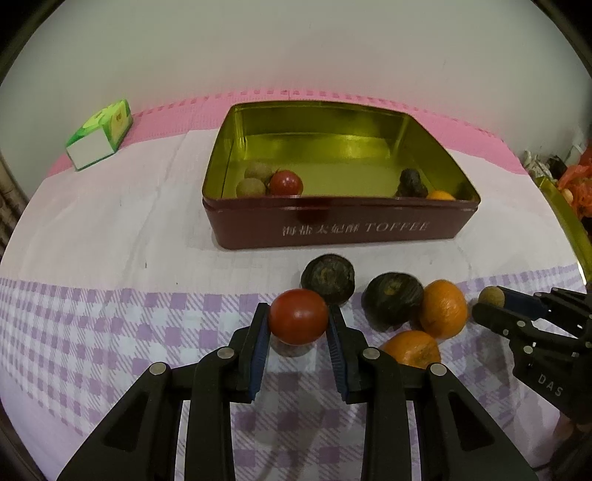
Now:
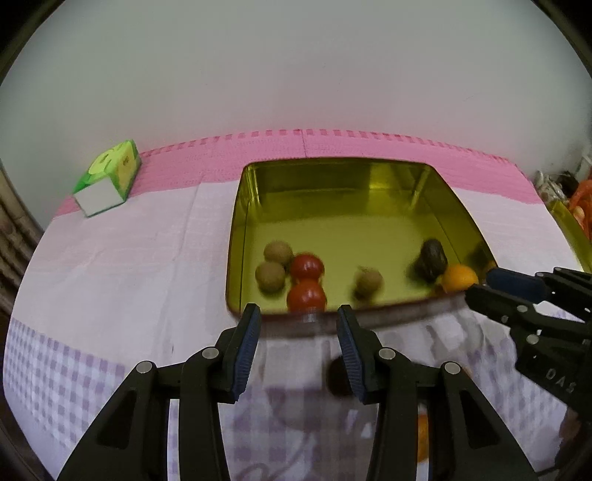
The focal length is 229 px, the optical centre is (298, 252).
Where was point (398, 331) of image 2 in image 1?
[378, 249]
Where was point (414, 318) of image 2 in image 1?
[397, 236]
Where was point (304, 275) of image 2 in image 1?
[283, 190]
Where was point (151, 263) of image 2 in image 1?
[135, 195]
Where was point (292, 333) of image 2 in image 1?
[268, 240]
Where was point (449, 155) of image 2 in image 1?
[433, 120]
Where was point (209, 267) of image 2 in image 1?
[191, 192]
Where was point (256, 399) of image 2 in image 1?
[226, 311]
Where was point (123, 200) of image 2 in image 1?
[113, 151]
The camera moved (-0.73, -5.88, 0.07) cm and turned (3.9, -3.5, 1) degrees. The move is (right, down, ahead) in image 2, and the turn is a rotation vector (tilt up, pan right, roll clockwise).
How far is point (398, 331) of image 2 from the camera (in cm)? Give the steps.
Match in image 1: (378, 249)
Lens distortion: too large to triangulate
Estimated depth ~ 17.4 cm
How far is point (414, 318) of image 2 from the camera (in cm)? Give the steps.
Match in image 1: (397, 236)
Lens distortion: too large to triangulate
Estimated depth ~ 17.3 cm
